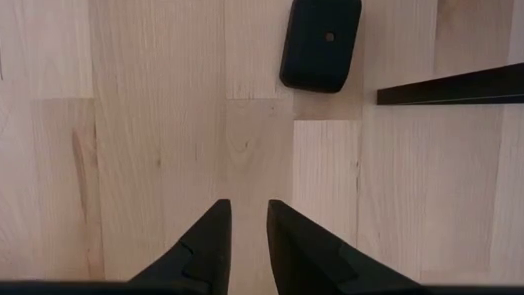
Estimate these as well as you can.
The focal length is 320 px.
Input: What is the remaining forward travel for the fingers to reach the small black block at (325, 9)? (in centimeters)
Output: Estimated 12.0 centimeters.
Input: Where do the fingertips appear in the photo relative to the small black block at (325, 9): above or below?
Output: The fingertips appear below the small black block at (325, 9) in the photo.
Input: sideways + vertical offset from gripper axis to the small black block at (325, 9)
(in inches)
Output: Move the gripper 2.2 inches to the right and 2.8 inches up.
